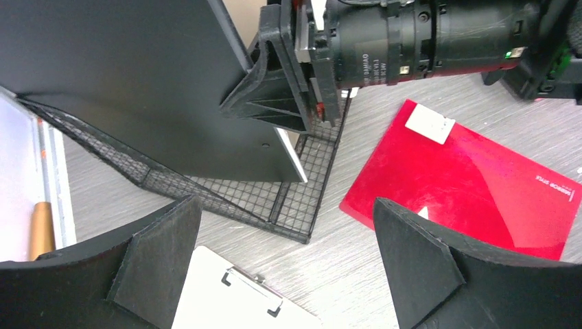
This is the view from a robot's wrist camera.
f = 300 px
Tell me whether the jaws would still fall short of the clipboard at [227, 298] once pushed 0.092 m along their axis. no
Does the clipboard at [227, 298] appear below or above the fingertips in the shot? In the shot, the clipboard at [227, 298] is below the fingertips.
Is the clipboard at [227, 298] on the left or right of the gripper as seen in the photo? The clipboard at [227, 298]? left.
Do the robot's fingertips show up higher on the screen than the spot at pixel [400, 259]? Yes.
